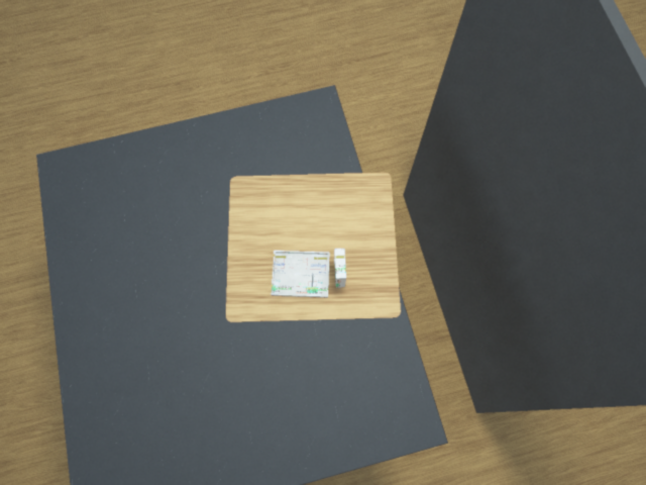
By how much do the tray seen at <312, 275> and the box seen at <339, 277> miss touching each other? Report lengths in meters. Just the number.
0.011
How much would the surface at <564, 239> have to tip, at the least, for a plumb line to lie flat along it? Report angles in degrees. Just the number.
0
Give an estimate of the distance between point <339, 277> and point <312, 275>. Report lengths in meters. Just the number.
0.104
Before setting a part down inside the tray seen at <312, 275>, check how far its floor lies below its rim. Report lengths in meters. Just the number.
0.012
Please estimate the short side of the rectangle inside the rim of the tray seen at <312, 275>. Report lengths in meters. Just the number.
0.097
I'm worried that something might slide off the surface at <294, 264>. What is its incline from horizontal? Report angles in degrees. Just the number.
0
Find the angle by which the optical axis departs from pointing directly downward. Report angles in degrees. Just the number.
18
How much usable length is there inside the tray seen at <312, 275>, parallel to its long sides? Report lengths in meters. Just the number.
0.120
